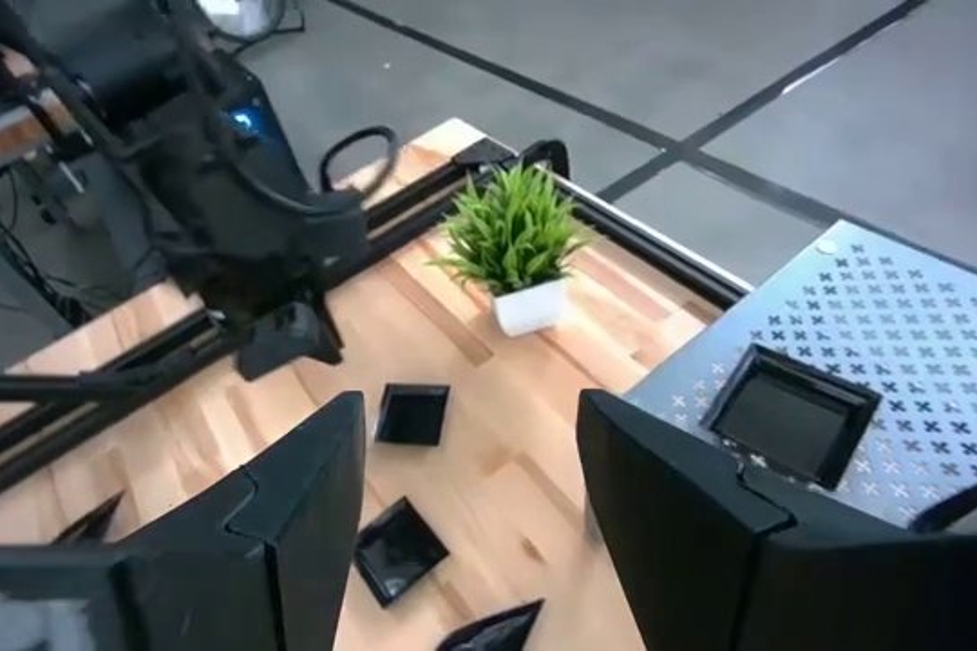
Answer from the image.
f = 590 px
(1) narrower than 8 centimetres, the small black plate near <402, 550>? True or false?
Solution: True
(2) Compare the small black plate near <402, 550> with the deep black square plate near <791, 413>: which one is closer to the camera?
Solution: The deep black square plate, it seems.
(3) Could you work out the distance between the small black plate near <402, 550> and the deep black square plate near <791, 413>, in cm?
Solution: About 28.6 centimetres apart.
